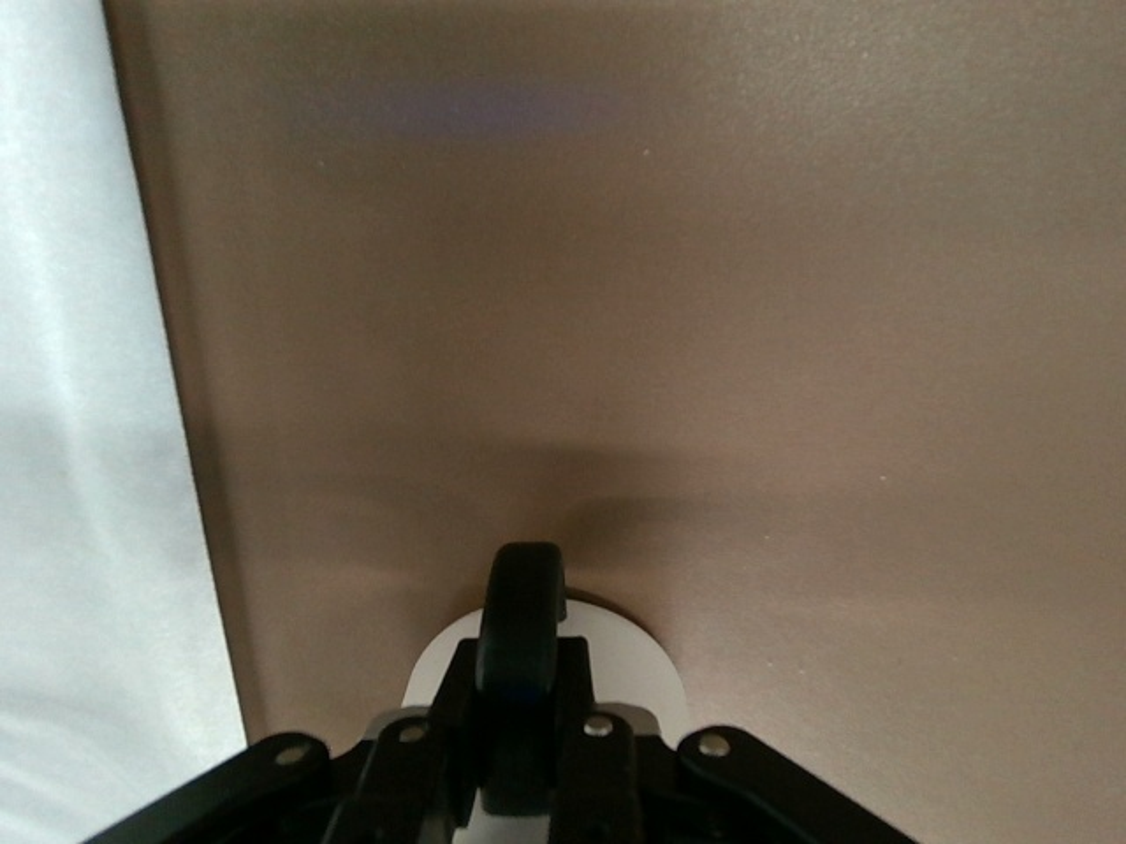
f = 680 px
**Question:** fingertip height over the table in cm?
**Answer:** I'd estimate 4.3 centimeters.

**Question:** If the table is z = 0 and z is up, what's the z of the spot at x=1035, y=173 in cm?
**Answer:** It's 0.0 centimeters up.

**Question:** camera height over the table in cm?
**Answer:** The camera is at 16.2 centimeters.

